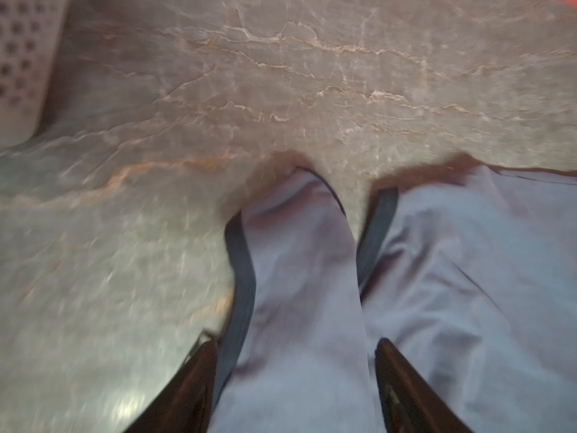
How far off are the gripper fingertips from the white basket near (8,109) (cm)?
Around 19.5 centimetres, I'd say.

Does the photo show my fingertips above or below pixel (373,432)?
In the photo, the fingertips are above pixel (373,432).

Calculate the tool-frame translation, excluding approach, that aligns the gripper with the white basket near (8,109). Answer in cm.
The gripper should go 15.8 centimetres left and 7.6 centimetres up.

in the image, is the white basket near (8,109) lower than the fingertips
No.

